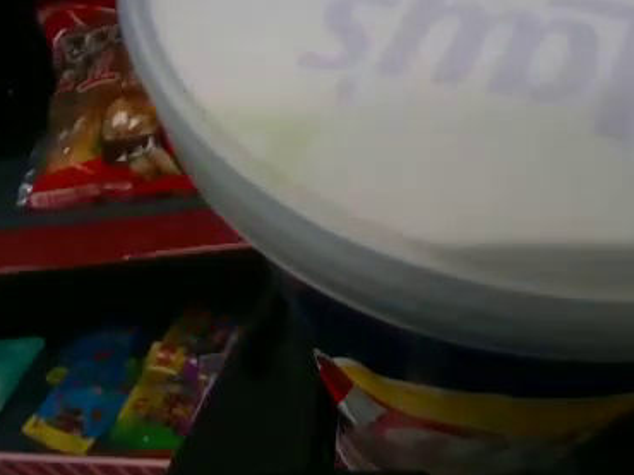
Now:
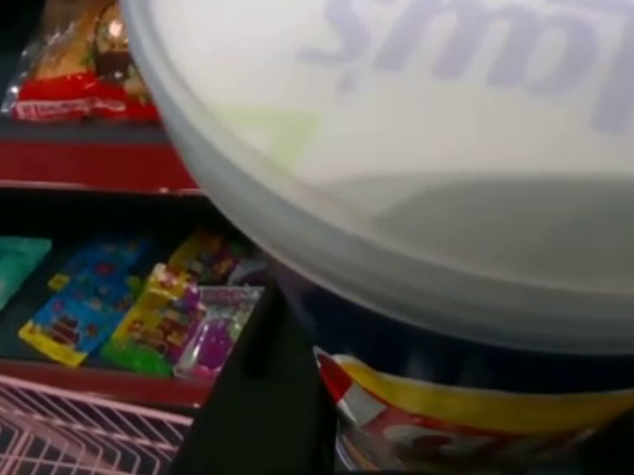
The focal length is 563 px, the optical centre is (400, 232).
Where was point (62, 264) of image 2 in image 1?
[58, 359]
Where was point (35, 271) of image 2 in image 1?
[30, 370]
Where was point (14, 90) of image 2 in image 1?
[26, 184]
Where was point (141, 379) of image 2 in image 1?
[151, 455]
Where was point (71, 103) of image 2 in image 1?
[81, 188]
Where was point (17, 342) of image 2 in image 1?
[22, 438]
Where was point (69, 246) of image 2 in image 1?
[62, 341]
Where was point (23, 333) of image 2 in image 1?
[27, 429]
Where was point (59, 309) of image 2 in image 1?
[60, 400]
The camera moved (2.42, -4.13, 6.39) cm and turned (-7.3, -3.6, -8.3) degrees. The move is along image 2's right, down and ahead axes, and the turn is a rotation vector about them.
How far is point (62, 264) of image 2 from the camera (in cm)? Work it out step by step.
Same point in image 1: (58, 359)
Lens distortion: small
With the camera's turn undone = (58, 359) rotated by (7.3, 3.6, 8.3) degrees = (100, 237)
Disparity in x = 100 - 62 = 38 px
Pixels from centre = 100 - 400 = -300 px
Depth = (focal length * move right - pixels from centre * move ahead) / disparity = (563 * 2.42 - (-300) * 6.39) / 38 = (1362.46 - (-1917)) / 38 = 3279.46 / 38 = 86.3 cm
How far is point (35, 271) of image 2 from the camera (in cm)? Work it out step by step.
Same point in image 1: (30, 370)
Lens distortion: small
With the camera's turn undone = (30, 370) rotated by (7.3, 3.6, 8.3) degrees = (74, 243)
Disparity in x = 74 - 35 = 39 px
Pixels from centre = 74 - 400 = -326 px
Depth = (focal length * move right - pixels from centre * move ahead) / disparity = (563 * 2.42 - (-326) * 6.39) / 39 = (1362.46 - (-2083.14)) / 39 = 3445.6 / 39 = 88.3 cm
